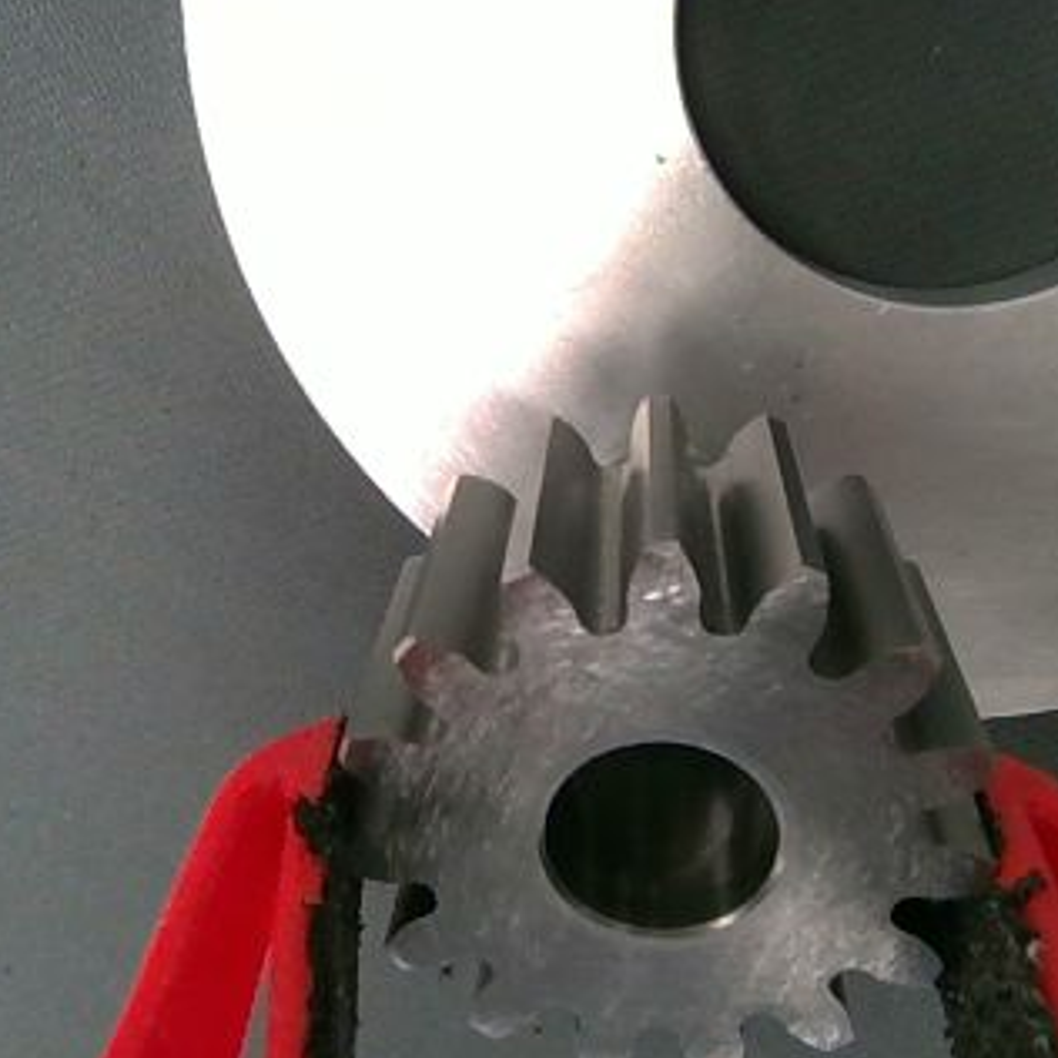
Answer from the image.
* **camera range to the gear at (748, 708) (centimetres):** 8
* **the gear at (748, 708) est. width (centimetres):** 4
